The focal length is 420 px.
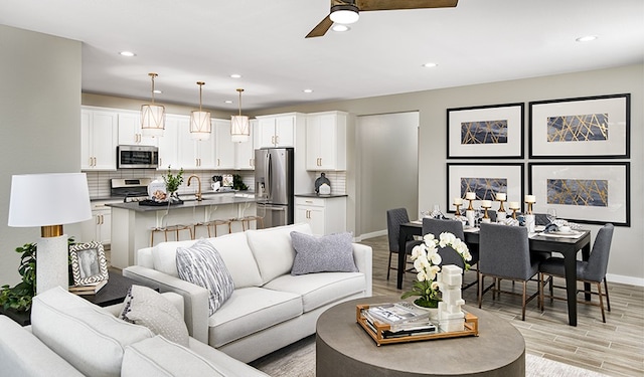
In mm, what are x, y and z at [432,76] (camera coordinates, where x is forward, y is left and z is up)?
(5531, -1459, 1479)

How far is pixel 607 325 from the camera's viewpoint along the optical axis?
370 cm

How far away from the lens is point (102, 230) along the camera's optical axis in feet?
22.2

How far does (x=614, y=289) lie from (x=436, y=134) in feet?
9.91

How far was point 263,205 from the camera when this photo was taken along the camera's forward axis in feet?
26.1

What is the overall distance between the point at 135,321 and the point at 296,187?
6.04 m

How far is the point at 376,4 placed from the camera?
2.13 meters

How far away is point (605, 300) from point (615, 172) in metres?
1.56

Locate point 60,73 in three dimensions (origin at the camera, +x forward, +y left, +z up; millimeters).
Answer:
(3904, 2440, 1072)

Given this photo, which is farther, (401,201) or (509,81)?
(401,201)

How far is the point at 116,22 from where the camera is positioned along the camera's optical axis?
348 cm

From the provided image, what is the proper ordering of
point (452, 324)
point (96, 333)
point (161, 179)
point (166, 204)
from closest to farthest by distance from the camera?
point (96, 333) → point (452, 324) → point (166, 204) → point (161, 179)

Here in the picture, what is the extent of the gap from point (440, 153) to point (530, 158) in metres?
1.28

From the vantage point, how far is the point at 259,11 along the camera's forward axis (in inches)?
128

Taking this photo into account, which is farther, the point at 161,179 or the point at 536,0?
the point at 161,179

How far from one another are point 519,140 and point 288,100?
3.95m

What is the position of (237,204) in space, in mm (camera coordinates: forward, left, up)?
(6465, 1300, -249)

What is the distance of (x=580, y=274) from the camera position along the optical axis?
3.76 metres

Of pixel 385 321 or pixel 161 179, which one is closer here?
pixel 385 321

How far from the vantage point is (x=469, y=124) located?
6.05 m

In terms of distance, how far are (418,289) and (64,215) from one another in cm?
185

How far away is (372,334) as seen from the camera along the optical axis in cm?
216

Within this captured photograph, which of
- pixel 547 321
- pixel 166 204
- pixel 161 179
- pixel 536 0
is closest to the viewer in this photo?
pixel 536 0
